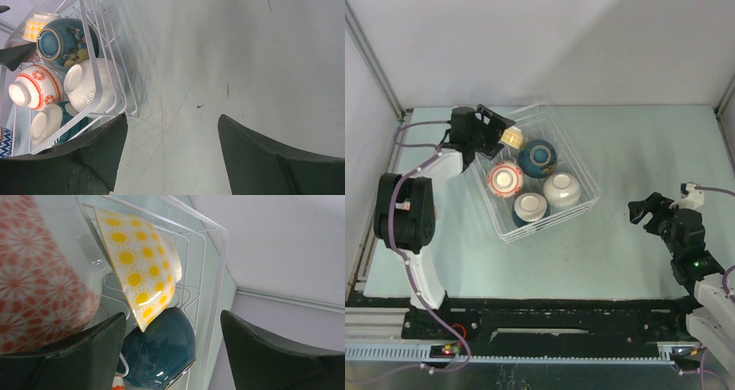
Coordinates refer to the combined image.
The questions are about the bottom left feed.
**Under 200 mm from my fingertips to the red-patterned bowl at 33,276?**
Yes

